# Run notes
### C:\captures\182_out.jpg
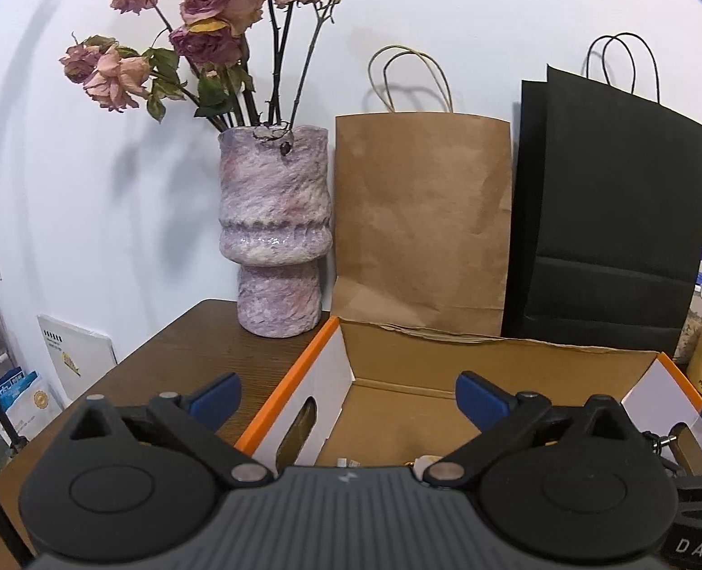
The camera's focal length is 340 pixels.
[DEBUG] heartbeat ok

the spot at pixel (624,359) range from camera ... 23.3 cm
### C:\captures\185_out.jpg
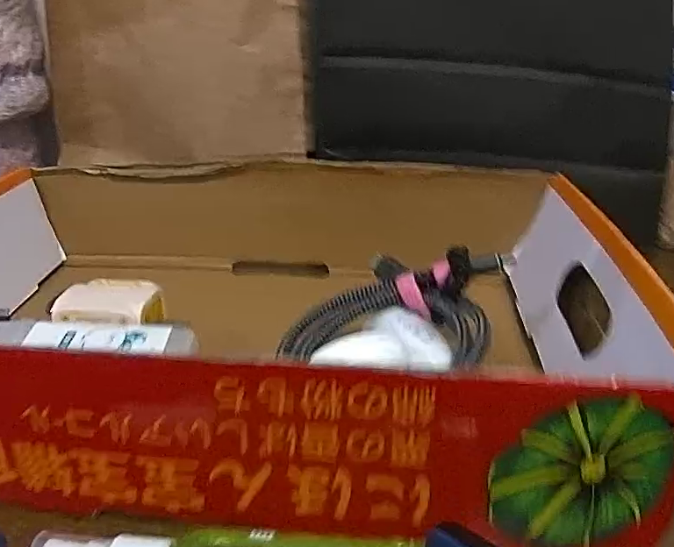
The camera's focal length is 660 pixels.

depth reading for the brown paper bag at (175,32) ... 45.9 cm
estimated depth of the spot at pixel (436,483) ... 17.9 cm
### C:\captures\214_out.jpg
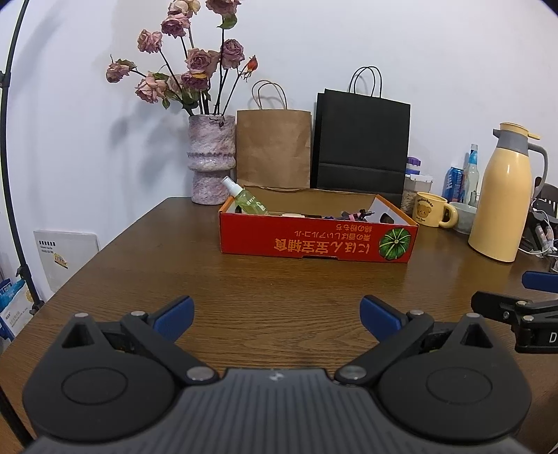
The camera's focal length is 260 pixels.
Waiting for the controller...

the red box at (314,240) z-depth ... 40.6 cm
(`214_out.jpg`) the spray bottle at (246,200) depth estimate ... 47.7 cm
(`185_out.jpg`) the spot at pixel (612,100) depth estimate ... 42.4 cm
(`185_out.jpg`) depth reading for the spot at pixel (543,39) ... 41.4 cm
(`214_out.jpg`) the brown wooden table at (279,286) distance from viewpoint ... 34.3 cm
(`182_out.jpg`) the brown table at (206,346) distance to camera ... 36.8 cm
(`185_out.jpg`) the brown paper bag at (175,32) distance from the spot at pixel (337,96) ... 13.6 cm
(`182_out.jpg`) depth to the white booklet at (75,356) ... 69.9 cm
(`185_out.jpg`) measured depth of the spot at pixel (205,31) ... 45.7 cm
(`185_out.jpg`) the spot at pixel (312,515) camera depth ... 18.9 cm
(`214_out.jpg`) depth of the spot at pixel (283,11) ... 58.0 cm
